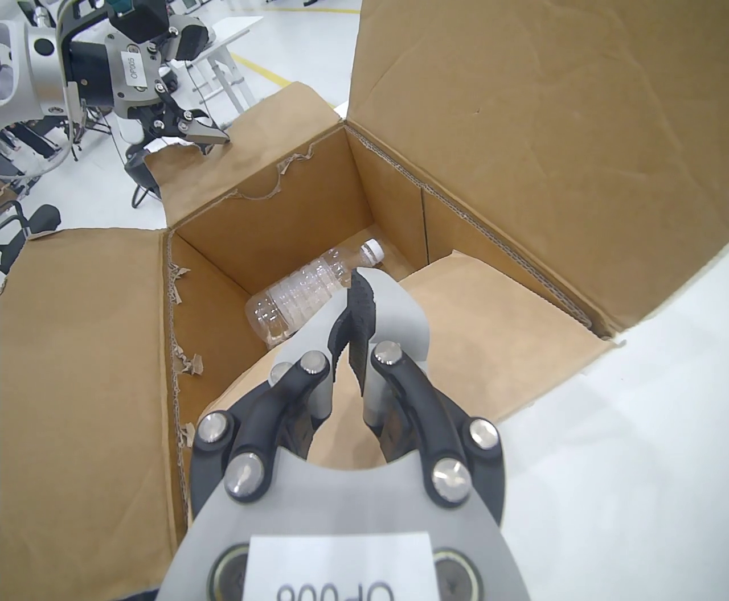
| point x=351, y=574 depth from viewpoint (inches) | 1.8 |
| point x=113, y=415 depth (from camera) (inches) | 6.2 |
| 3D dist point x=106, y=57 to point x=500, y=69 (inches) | 13.0 |
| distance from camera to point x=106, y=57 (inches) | 8.9 |
